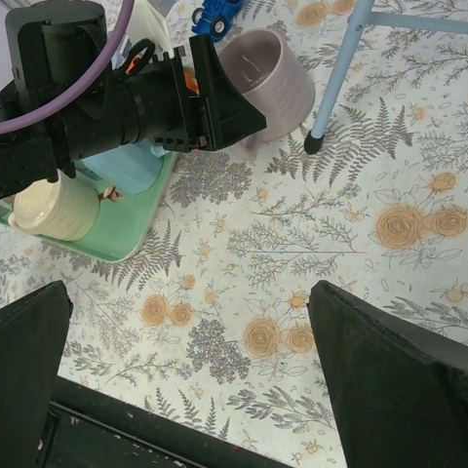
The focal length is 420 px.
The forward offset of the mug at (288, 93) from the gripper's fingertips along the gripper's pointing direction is 33.0 centimetres.
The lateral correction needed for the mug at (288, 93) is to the right.
